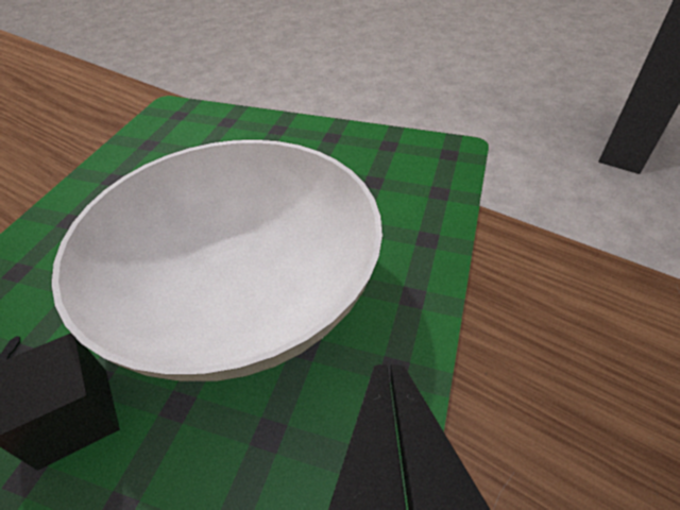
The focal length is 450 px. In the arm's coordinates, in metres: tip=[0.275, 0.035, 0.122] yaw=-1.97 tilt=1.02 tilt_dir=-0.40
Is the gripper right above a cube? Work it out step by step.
Cube: at (54, 402)
Where the gripper would land if lowered straight down: (379, 476)
Gap right in the picture ≈ -0.142 m
Gap up in the picture ≈ 0.017 m
Picture right, in the arm's axes = (cos(yaw), sin(yaw)) = (cos(-1.97), sin(-1.97)) = (-0.389, -0.921)
Picture up, in the arm's axes = (-sin(yaw), cos(yaw)) = (0.921, -0.389)
Move = gap right × picture right + gap up × picture up = -0.142 × (-0.389, -0.921) + 0.017 × (0.921, -0.389) = (0.071, 0.124) m
Goal = tip + move = (0.275, 0.035) + (0.071, 0.124) = (0.346, 0.159) m
Length of the move = √(0.071² + 0.124²) = 0.143 m
Lined up (within 0.02 m)? 0.143 ≥ 0.02, so no
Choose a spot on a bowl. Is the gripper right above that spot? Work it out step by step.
Bowl: at (218, 260)
Where the gripper would land if lowered straight down: (379, 476)
Gap right in the picture ≈ -0.101 m
Gap up in the picture ≈ 0.131 m
Picture right, in the arm's axes = (cos(yaw), sin(yaw)) = (cos(-1.97), sin(-1.97)) = (-0.389, -0.921)
Picture up, in the arm's axes = (-sin(yaw), cos(yaw)) = (0.921, -0.389)
Move = gap right × picture right + gap up × picture up = -0.101 × (-0.389, -0.921) + 0.131 × (0.921, -0.389) = (0.160, 0.042) m
Goal = tip + move = (0.275, 0.035) + (0.160, 0.042) = (0.435, 0.077) m
Length of the move = √(0.160² + 0.042²) = 0.165 m
Lined up (within 0.02 m)? 0.165 ≥ 0.02, so no
